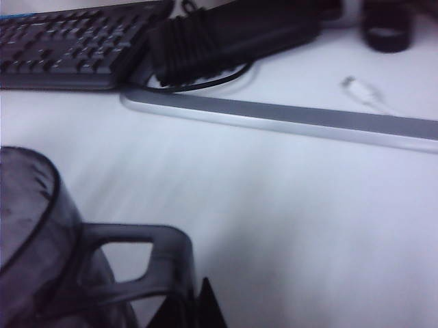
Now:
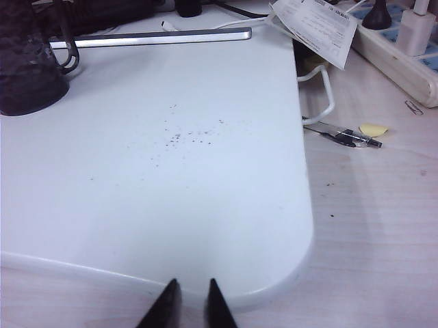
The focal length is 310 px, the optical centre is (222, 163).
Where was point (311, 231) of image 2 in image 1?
out of view
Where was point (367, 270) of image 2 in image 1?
out of view
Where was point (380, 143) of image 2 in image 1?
out of view
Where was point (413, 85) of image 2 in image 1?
out of view
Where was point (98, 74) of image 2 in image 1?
[238, 220]
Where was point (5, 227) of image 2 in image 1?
out of view
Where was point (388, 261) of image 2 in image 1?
out of view
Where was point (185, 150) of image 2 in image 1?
out of view
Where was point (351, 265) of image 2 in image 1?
out of view
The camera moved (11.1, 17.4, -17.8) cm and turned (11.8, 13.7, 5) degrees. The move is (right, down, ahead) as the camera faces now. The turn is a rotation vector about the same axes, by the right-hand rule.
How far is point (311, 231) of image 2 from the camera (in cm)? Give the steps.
In image 1: out of view, so can't triangulate
Depth by eye ≈ 16.9 cm
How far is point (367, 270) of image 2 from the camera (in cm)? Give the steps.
In image 1: out of view, so can't triangulate
Depth by eye ≈ 20.7 cm
